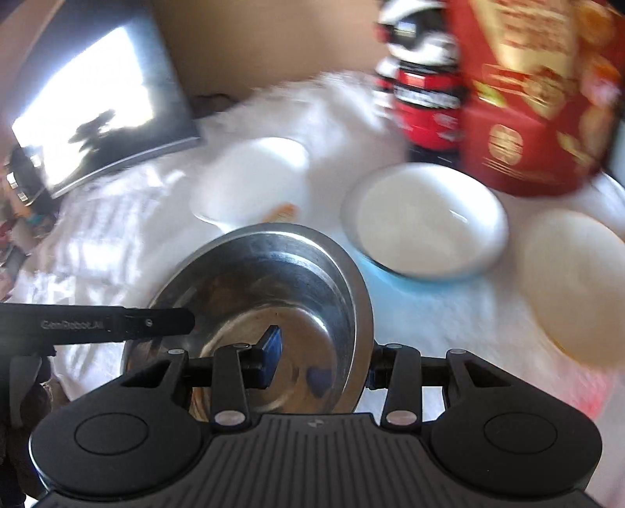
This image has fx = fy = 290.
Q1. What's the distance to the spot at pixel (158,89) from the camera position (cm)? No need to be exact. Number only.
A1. 35

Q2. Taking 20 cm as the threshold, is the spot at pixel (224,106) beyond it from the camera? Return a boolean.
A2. True

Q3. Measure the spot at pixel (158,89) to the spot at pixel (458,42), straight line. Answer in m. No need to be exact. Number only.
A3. 0.42

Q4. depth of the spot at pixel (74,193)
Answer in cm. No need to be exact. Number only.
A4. 65

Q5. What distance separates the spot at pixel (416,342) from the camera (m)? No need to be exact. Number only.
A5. 0.24

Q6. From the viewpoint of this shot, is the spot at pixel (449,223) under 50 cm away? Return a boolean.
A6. True

